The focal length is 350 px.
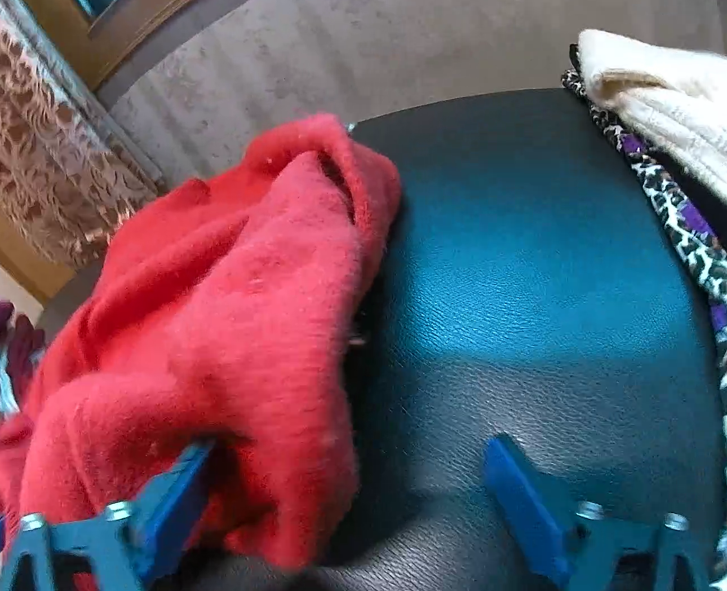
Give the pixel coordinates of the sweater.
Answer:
[218, 327]

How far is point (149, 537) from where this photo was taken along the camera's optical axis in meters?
0.057

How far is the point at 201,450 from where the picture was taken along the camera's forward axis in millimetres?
98

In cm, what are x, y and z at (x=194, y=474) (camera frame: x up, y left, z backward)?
(-5.6, 5.3, -8.9)

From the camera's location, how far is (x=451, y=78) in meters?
0.480

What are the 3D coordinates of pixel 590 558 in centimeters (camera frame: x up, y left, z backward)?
(-5.3, -5.0, -4.5)

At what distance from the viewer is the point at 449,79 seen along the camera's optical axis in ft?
1.582

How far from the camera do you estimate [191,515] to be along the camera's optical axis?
0.082 m

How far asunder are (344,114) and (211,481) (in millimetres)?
598

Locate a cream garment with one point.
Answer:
(691, 111)

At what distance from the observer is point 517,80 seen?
0.458 meters

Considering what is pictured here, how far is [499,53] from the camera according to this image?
42.8cm

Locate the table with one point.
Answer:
(522, 281)

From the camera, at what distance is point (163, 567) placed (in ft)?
0.186
